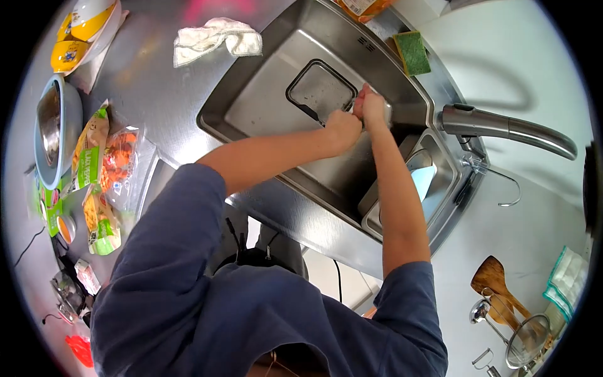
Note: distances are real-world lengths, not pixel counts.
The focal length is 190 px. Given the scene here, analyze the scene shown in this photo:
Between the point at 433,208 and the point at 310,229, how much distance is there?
426mm

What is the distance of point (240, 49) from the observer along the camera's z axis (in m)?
0.292

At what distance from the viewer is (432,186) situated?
23.00 inches

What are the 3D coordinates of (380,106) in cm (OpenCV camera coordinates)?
(16.8, -17.6, 36.2)

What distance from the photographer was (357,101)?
1.316 feet

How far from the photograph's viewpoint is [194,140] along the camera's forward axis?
0.340m

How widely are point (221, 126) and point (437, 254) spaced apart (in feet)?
2.542

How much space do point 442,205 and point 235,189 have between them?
63.6 cm

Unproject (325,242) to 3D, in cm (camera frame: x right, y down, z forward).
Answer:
(5.9, 13.4, 47.7)

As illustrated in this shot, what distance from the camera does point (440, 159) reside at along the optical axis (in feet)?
1.865

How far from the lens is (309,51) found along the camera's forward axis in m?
0.487

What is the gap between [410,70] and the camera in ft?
1.119

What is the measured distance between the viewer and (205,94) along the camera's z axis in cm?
31.7

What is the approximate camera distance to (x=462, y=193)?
1.709 feet

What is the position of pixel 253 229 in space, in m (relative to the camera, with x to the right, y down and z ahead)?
(-0.189, 0.155, 0.716)
